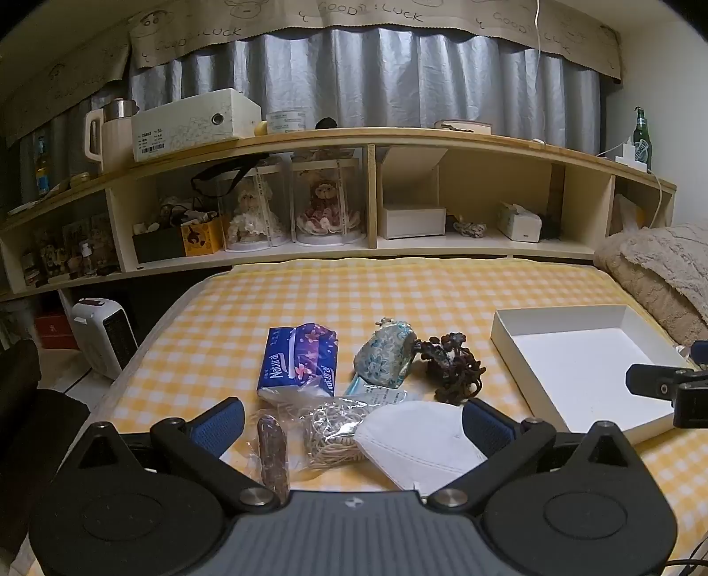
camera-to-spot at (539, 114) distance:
0.84 metres
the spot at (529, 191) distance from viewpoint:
0.92 metres
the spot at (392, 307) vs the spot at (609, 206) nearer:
the spot at (392, 307)
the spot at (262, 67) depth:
0.77 metres
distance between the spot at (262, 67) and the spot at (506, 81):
0.80 metres
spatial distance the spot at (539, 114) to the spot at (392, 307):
0.94 metres
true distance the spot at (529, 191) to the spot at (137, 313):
1.30 metres
